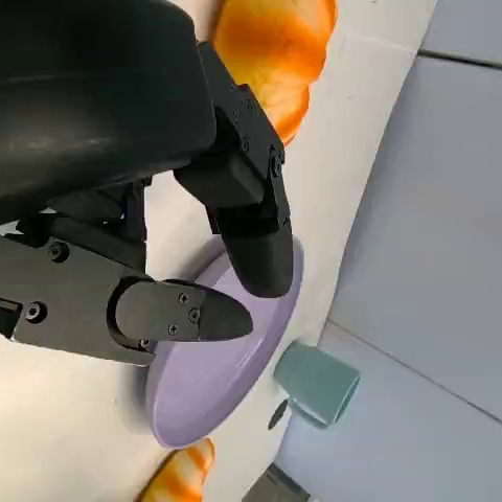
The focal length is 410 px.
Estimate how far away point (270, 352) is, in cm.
41.3
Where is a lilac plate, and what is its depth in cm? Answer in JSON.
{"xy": [217, 366], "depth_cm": 37.3}
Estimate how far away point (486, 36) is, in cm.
41.6
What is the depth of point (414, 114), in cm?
47.4
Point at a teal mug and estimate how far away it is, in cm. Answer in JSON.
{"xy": [316, 386], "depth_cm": 50.3}
